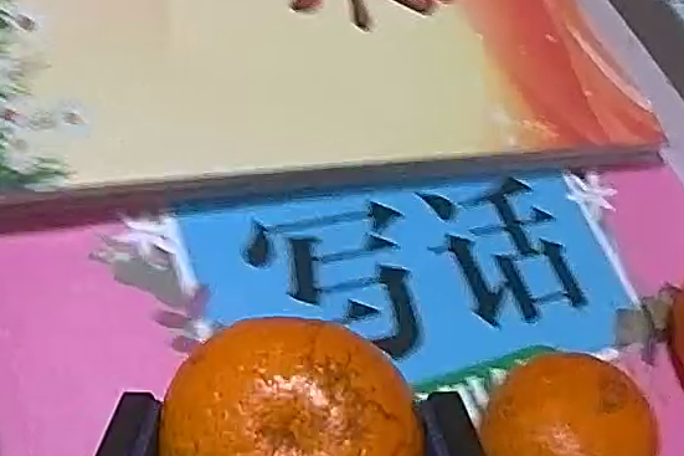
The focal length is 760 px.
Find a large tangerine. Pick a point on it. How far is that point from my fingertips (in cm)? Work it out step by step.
Where the fingertips would meet: pixel (294, 415), depth ≈ 13.1 cm
Large tangerine: pixel (289, 441), depth ≈ 10.1 cm
Ahead = object depth − fingertip depth = 10.1 − 13.1 = -3.0 cm
Right of the fingertips ≈ -0.1 cm
Down from the fingertips ≈ -0.4 cm
Distance = √(ahead² + right² + down²) = √((-3.0)² + (-0.1)² + (-0.4)²) = 3.0 cm
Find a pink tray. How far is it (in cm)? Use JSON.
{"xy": [6, 317], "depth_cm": 14.1}
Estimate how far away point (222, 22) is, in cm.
19.1
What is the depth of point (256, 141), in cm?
17.2
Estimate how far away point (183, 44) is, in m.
0.184
